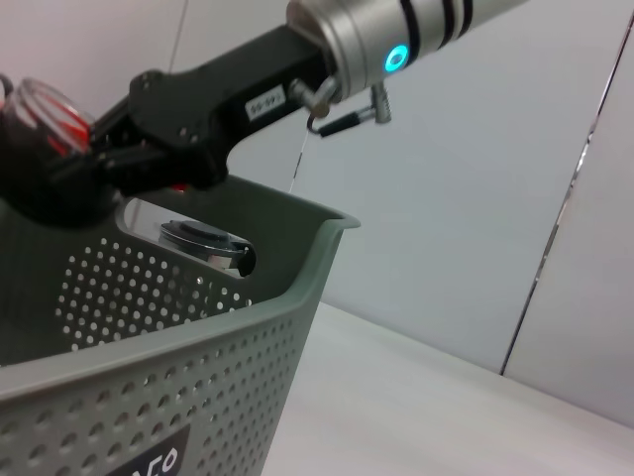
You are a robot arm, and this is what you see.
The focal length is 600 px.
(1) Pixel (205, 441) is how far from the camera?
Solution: It's about 24.6 centimeters away.
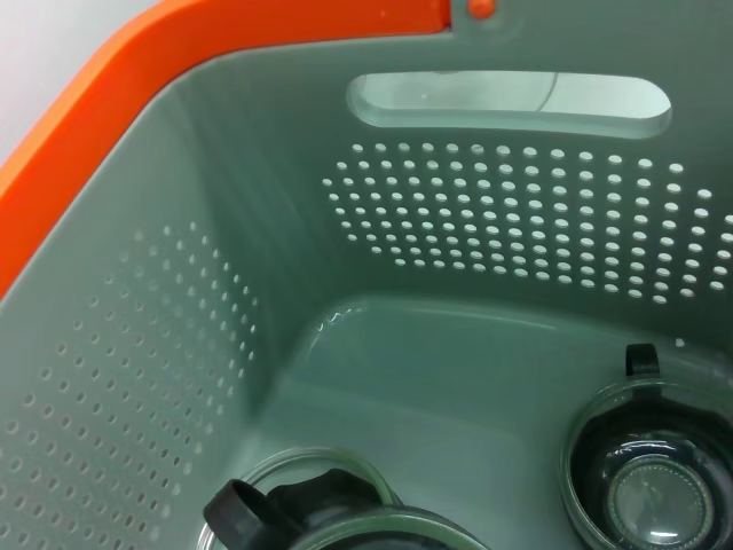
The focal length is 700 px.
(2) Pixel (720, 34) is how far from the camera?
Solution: It's about 19.5 centimeters away.
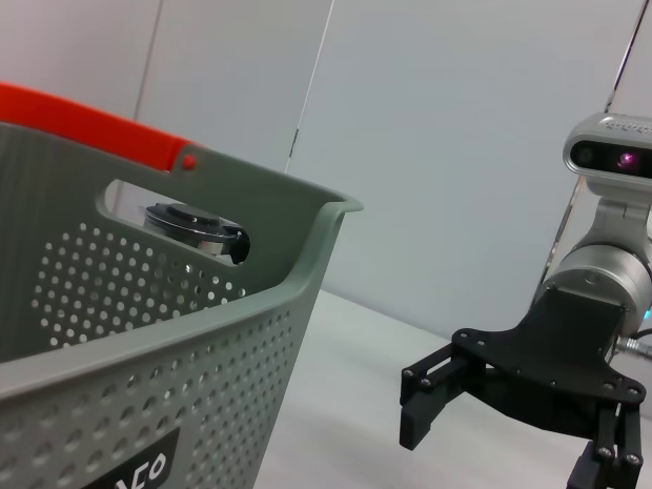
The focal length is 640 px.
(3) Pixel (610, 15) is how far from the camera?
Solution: It's about 74.3 centimeters away.
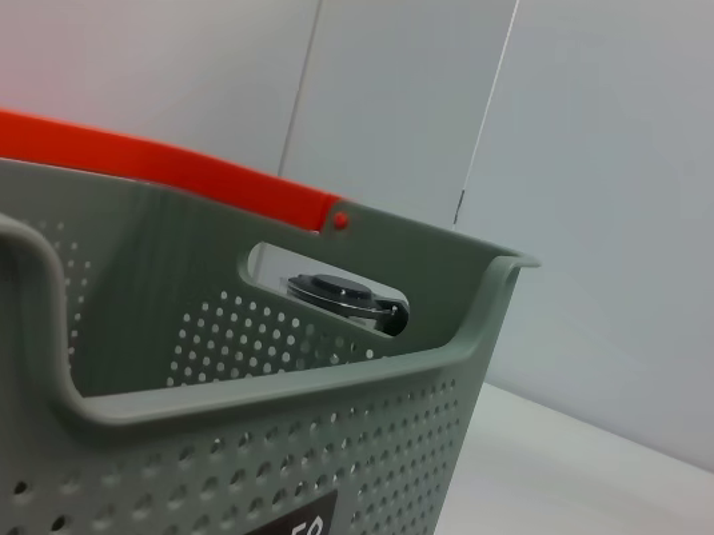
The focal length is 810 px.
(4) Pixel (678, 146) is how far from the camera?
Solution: It's about 81.6 centimeters away.
